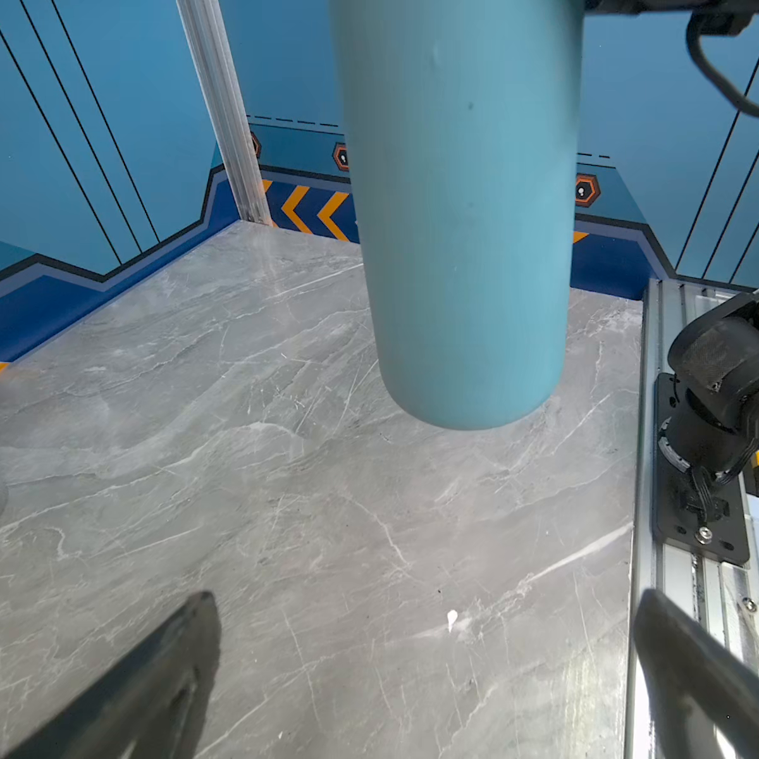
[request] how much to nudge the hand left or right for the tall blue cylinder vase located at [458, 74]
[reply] Right by 1 cm.
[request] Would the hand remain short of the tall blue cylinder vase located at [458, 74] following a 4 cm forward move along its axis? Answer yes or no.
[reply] Yes.
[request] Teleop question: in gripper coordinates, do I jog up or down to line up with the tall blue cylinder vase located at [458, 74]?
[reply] Up.
